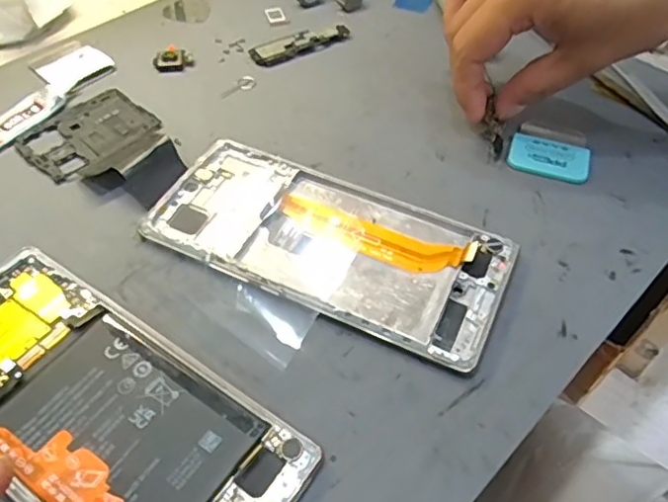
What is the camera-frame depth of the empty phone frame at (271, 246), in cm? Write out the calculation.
Edge pixels: (173, 183), (497, 314)
Actual size parallel to the image plane: about 15.8 cm
Size in the image = sqrt((497 - 173)^2 + (314 - 183)^2) = 349 px
Focal length: about 580 px
Distance = focal length * actual size / size in the image = 580 * 15.8 / 349 = 26.3 cm
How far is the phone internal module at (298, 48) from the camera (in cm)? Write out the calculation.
Edge pixels: (252, 60), (348, 28)
Actual size parallel to the image plane: about 6.4 cm
Size in the image = sqrt((348 - 252)^2 + (60 - 28)^2) = 101 px
Distance = focal length * actual size / size in the image = 580 * 6.4 / 101 = 36.8 cm
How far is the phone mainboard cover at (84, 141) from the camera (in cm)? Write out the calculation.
Edge pixels: (45, 174), (147, 110)
Actual size parallel to the image plane: about 6.4 cm
Size in the image = sqrt((147 - 45)^2 + (174 - 110)^2) = 120 px
Distance = focal length * actual size / size in the image = 580 * 6.4 / 120 = 30.9 cm
